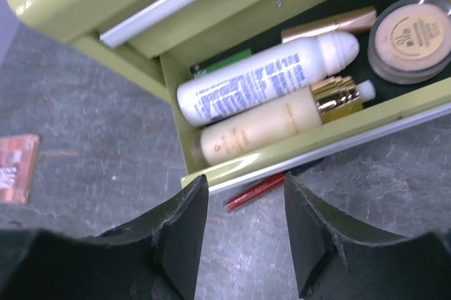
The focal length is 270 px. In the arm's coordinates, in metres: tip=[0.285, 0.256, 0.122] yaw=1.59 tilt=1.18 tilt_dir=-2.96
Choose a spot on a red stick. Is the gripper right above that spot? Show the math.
Red stick: at (257, 189)
Where the gripper would land: (290, 198)
Error right in the picture ≈ -0.030 m
Error up in the picture ≈ 0.009 m
Picture right, in the arm's axes = (cos(yaw), sin(yaw)) = (cos(1.59), sin(1.59)) = (-0.019, 1.000)
Picture up, in the arm's axes = (-sin(yaw), cos(yaw)) = (-1.000, -0.019)
Move = error right * picture right + error up * picture up = -0.030 * (-0.019, 1.000) + 0.009 * (-1.000, -0.019) = (-0.008, -0.030) m
Goal = tip + move = (0.285, 0.256) + (-0.008, -0.030) = (0.277, 0.226) m
Length of the move = sqrt((-0.008)^2 + (-0.030)^2) = 0.031 m
Lined up (within 0.02 m)? 0.031 >= 0.02, so no
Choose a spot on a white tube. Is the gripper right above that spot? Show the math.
White tube: at (266, 72)
Where the gripper would land: (290, 198)
Error right in the picture ≈ -0.003 m
Error up in the picture ≈ 0.097 m
Picture right, in the arm's axes = (cos(yaw), sin(yaw)) = (cos(1.59), sin(1.59)) = (-0.019, 1.000)
Picture up, in the arm's axes = (-sin(yaw), cos(yaw)) = (-1.000, -0.019)
Move = error right * picture right + error up * picture up = -0.003 * (-0.019, 1.000) + 0.097 * (-1.000, -0.019) = (-0.097, -0.005) m
Goal = tip + move = (0.285, 0.256) + (-0.097, -0.005) = (0.188, 0.251) m
Length of the move = sqrt((-0.097)^2 + (-0.005)^2) = 0.097 m
Lined up (within 0.02 m)? 0.097 >= 0.02, so no
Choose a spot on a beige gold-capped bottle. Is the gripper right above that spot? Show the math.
Beige gold-capped bottle: at (266, 122)
Where the gripper would land: (290, 198)
Error right in the picture ≈ -0.005 m
Error up in the picture ≈ 0.055 m
Picture right, in the arm's axes = (cos(yaw), sin(yaw)) = (cos(1.59), sin(1.59)) = (-0.019, 1.000)
Picture up, in the arm's axes = (-sin(yaw), cos(yaw)) = (-1.000, -0.019)
Move = error right * picture right + error up * picture up = -0.005 * (-0.019, 1.000) + 0.055 * (-1.000, -0.019) = (-0.055, -0.006) m
Goal = tip + move = (0.285, 0.256) + (-0.055, -0.006) = (0.230, 0.250) m
Length of the move = sqrt((-0.055)^2 + (-0.006)^2) = 0.055 m
Lined up (within 0.02 m)? 0.055 >= 0.02, so no
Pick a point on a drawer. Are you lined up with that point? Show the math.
Drawer: at (391, 109)
Where the gripper would land: (290, 198)
Error right in the picture ≈ 0.083 m
Error up in the picture ≈ 0.048 m
Picture right, in the arm's axes = (cos(yaw), sin(yaw)) = (cos(1.59), sin(1.59)) = (-0.019, 1.000)
Picture up, in the arm's axes = (-sin(yaw), cos(yaw)) = (-1.000, -0.019)
Move = error right * picture right + error up * picture up = 0.083 * (-0.019, 1.000) + 0.048 * (-1.000, -0.019) = (-0.050, 0.082) m
Goal = tip + move = (0.285, 0.256) + (-0.050, 0.082) = (0.235, 0.338) m
Length of the move = sqrt((-0.050)^2 + 0.082^2) = 0.096 m
Lined up (within 0.02 m)? 0.096 >= 0.02, so no
